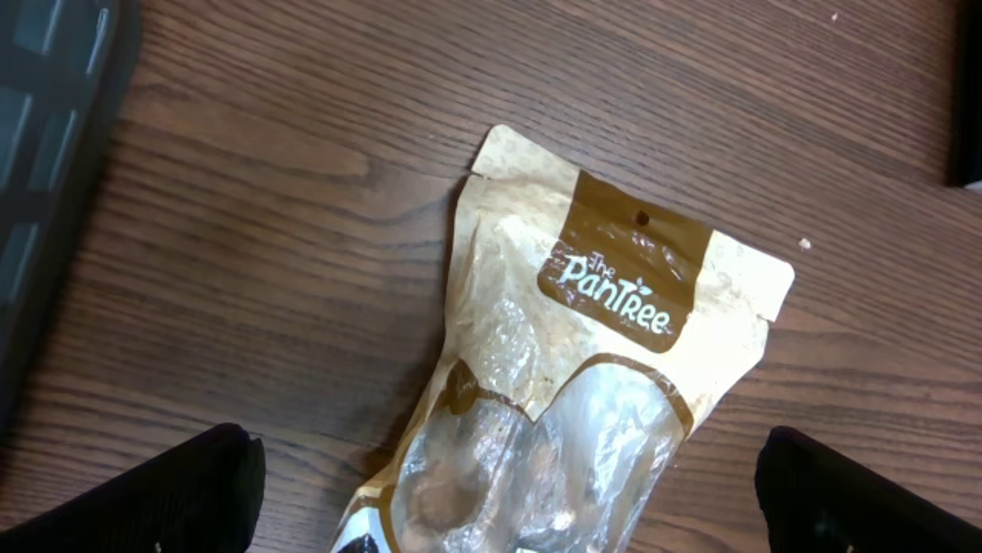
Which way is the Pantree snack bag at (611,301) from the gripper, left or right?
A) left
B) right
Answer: B
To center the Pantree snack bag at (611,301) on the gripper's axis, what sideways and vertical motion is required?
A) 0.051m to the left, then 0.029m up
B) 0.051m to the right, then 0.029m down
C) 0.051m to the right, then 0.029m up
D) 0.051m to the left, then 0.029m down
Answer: B
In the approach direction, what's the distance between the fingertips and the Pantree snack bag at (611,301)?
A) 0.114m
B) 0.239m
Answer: A
